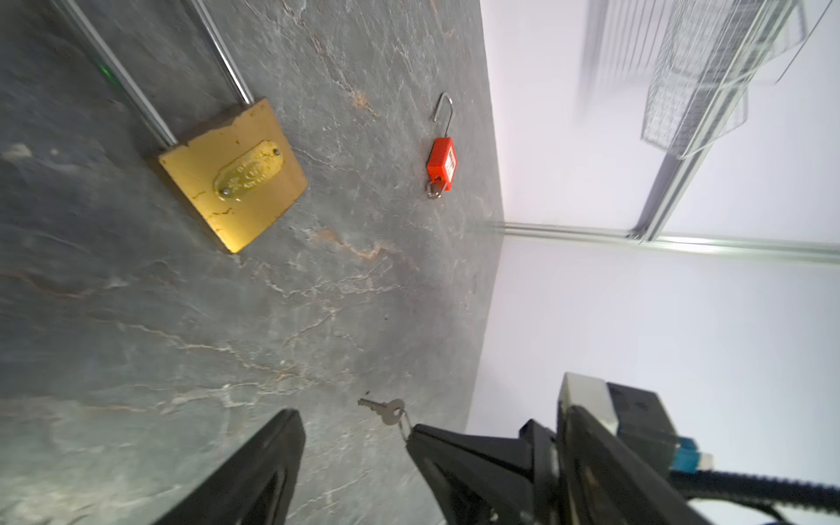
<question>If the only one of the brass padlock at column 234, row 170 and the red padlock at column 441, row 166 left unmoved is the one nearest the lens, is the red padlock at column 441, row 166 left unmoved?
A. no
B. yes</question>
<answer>A</answer>
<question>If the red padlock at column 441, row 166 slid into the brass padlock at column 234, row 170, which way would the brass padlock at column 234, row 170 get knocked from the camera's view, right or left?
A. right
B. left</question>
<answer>B</answer>
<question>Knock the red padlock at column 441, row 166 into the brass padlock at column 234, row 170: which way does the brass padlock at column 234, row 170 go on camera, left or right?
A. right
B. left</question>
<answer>B</answer>
